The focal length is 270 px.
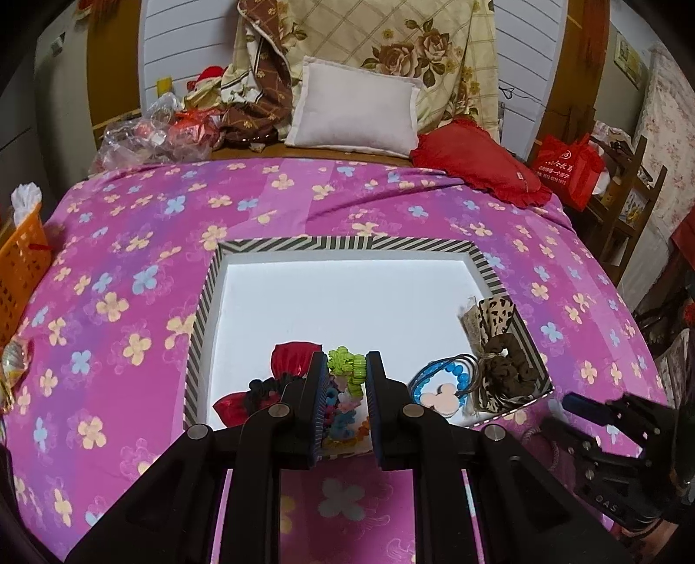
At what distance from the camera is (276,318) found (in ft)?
0.857

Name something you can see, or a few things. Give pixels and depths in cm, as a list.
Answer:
- pink mouse-head charm (441,397): 21.1 cm

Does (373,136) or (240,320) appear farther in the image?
(373,136)

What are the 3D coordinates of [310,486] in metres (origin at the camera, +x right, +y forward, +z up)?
(-0.028, 0.163, -0.149)

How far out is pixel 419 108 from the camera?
30.08 inches

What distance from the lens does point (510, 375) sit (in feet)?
0.663

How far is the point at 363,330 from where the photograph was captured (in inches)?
10.41

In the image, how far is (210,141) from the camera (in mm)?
618

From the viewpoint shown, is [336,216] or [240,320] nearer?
[240,320]

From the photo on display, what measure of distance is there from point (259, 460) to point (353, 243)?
277 millimetres

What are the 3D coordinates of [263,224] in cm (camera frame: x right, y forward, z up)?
(-11.2, 33.6, 9.0)

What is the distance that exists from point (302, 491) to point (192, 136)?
0.837 metres

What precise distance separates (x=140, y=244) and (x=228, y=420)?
0.317 m

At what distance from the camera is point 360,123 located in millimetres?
675

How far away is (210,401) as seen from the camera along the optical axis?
19.4cm

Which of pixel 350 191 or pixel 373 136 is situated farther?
pixel 373 136

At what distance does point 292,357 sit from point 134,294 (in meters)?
0.220

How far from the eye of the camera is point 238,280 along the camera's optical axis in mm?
287
